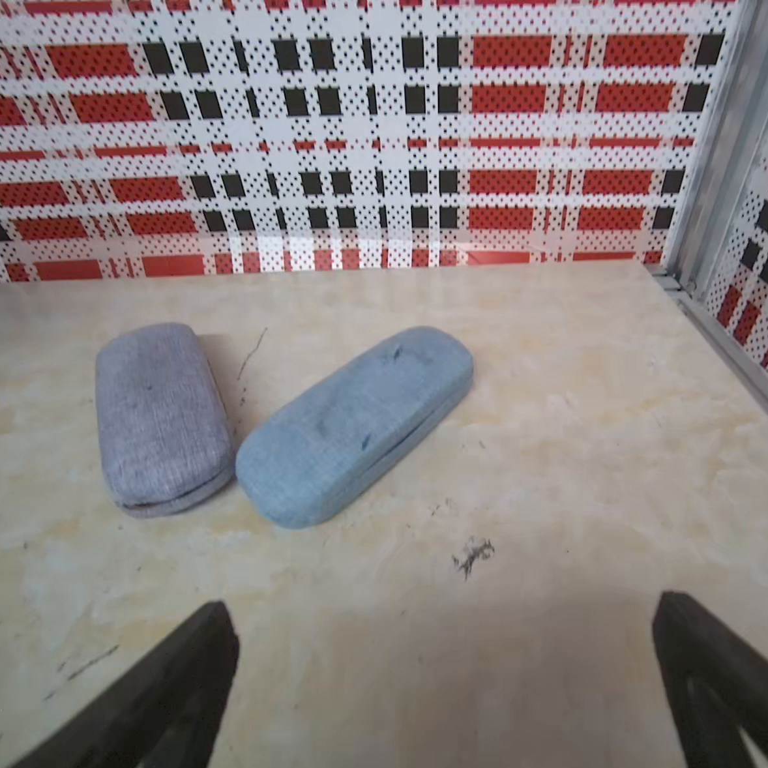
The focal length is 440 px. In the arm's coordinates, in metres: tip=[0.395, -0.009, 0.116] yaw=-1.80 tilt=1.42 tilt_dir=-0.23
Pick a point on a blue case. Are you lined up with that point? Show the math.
Blue case: at (353, 427)
Where the gripper would land if lowered vertically: below the picture
Offset right in the picture ≈ -0.050 m
Offset up in the picture ≈ 0.137 m
Picture right, in the arm's axes = (cos(yaw), sin(yaw)) = (cos(-1.80), sin(-1.80)) = (-0.227, -0.974)
Picture up, in the arm's axes = (-sin(yaw), cos(yaw)) = (0.974, -0.227)
Move = offset right × picture right + offset up × picture up = -0.050 × (-0.227, -0.974) + 0.137 × (0.974, -0.227) = (0.145, 0.018) m
Goal = tip + move = (0.395, -0.009) + (0.145, 0.018) = (0.540, 0.009) m
Length of the move = √(0.145² + 0.018²) = 0.146 m
Lined up (within 0.02 m)? 0.146 ≥ 0.02, so no
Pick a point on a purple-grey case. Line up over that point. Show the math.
Purple-grey case: at (160, 420)
Where the gripper would land if lowered vertically: below the picture
Offset right in the picture ≈ -0.157 m
Offset up in the picture ≈ 0.135 m
Picture right, in the arm's axes = (cos(yaw), sin(yaw)) = (cos(-1.80), sin(-1.80)) = (-0.227, -0.974)
Picture up, in the arm's axes = (-sin(yaw), cos(yaw)) = (0.974, -0.227)
Move = offset right × picture right + offset up × picture up = -0.157 × (-0.227, -0.974) + 0.135 × (0.974, -0.227) = (0.167, 0.122) m
Goal = tip + move = (0.395, -0.009) + (0.167, 0.122) = (0.562, 0.113) m
Length of the move = √(0.167² + 0.122²) = 0.207 m
Already lined up (within 0.02 m)? 0.207 ≥ 0.02, so no
